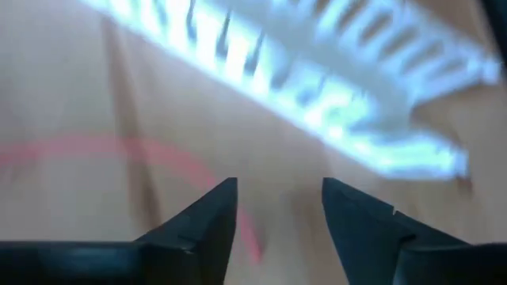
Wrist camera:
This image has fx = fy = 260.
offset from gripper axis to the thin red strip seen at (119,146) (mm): left 73, then up 14
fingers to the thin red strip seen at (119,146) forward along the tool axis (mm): 15
